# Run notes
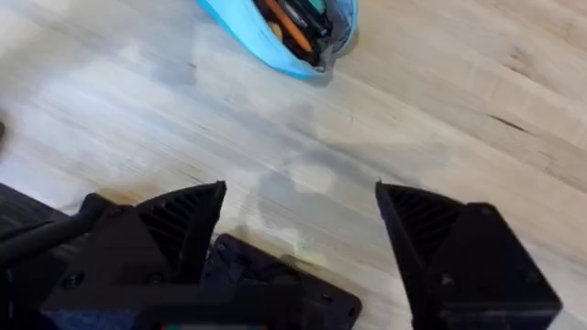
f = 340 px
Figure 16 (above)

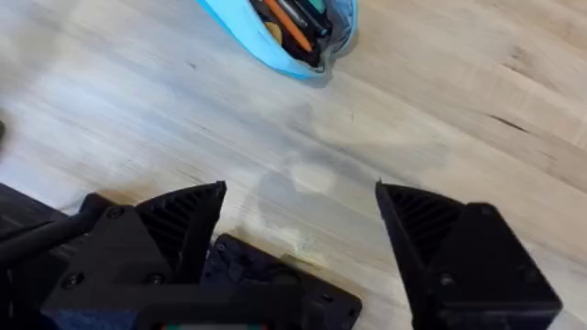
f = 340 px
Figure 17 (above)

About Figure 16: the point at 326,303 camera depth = 41.8 centimetres.
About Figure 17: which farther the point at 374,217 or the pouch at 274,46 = The point at 374,217.
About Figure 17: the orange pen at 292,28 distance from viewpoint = 36.7 centimetres.
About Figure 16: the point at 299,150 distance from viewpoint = 41.4 centimetres.
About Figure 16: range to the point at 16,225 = 41.5 centimetres.
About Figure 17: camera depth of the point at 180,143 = 41.5 centimetres.
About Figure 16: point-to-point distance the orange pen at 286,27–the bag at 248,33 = 4.4 centimetres.
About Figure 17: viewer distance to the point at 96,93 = 41.1 centimetres.
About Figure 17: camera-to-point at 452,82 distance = 40.4 centimetres.
